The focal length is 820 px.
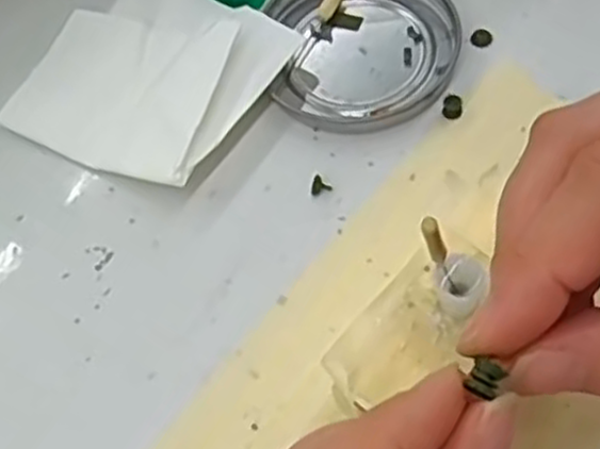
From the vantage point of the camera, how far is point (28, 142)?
1.062ft

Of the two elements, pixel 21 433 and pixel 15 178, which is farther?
pixel 15 178

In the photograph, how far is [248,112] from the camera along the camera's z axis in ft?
0.995

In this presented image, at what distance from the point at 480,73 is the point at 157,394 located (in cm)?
16.5

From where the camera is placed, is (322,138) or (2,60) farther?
(2,60)

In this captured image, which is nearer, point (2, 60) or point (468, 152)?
point (468, 152)

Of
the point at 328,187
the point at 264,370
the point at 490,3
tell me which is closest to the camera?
the point at 264,370

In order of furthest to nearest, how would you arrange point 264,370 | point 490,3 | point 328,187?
1. point 490,3
2. point 328,187
3. point 264,370

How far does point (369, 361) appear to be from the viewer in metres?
0.230

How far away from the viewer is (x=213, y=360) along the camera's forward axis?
0.894 feet

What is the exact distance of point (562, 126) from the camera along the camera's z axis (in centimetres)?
16.4

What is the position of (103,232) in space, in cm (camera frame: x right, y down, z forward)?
(-6.8, 0.3, 30.1)

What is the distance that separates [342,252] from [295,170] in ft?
0.125

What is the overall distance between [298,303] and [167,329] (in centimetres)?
4.4

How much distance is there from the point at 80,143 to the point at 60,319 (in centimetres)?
6.9

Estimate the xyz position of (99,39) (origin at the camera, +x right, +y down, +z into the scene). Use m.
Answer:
(-0.078, -0.073, 0.335)

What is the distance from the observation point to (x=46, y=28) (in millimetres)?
349

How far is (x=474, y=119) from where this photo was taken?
0.987 feet

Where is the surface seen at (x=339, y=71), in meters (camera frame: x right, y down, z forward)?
(0.015, -0.060, 0.319)

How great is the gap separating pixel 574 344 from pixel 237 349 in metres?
0.142

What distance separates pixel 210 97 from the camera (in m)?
0.299

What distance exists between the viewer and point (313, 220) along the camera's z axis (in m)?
0.290

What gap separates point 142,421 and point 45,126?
0.407 feet
